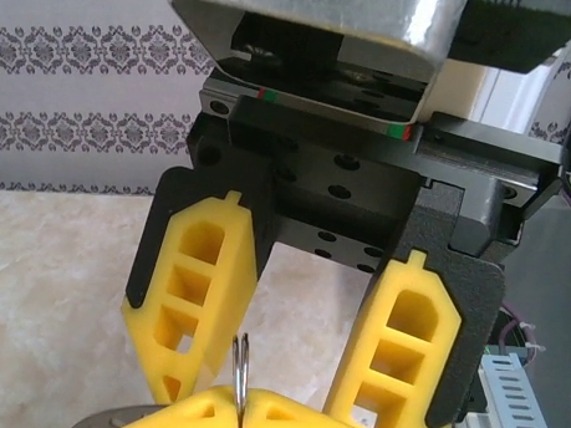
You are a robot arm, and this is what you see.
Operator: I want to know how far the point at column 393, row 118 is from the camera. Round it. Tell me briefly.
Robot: Depth: 0.13 m.
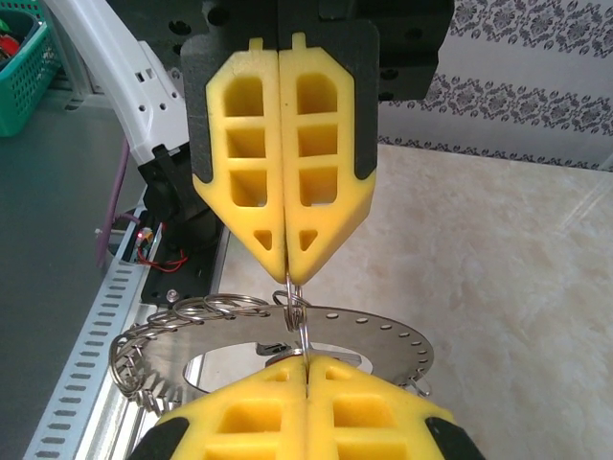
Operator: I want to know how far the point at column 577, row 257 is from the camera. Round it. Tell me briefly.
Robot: Depth: 0.54 m.
